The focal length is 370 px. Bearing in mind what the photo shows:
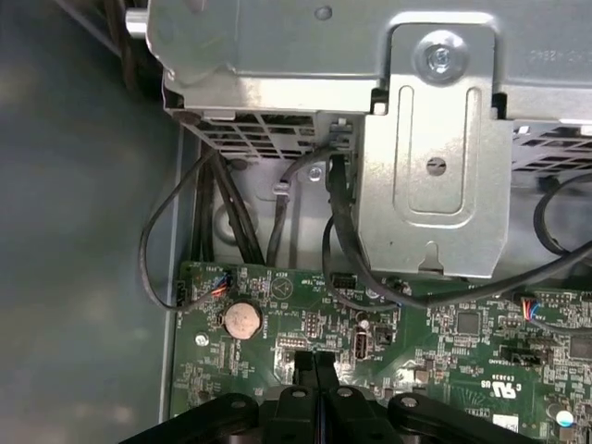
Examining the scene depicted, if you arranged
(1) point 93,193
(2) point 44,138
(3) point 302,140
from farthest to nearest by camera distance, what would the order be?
1. (3) point 302,140
2. (1) point 93,193
3. (2) point 44,138

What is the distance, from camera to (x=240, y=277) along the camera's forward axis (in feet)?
0.69

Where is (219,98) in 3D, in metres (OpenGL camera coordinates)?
(-0.026, 0.046, -0.131)

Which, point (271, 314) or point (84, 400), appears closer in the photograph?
point (84, 400)

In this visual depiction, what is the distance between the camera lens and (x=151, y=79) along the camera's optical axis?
14.7cm

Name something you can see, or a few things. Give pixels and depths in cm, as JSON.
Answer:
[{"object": "motherboard", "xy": [435, 345], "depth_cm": 19.8}]

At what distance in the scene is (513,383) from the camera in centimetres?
19.4

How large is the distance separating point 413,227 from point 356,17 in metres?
0.07

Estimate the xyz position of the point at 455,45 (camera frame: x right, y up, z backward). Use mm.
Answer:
(54, 60, -121)

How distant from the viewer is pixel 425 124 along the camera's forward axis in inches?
4.79

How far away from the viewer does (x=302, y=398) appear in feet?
0.36

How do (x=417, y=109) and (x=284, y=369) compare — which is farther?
(x=284, y=369)

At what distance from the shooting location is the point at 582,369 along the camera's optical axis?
0.625ft

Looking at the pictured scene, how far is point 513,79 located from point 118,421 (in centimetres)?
20.8

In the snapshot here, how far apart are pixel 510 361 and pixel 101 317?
20.0 centimetres

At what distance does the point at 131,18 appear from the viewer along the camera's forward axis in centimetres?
7.2

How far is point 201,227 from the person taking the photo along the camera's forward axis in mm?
226

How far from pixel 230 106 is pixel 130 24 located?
0.196ft
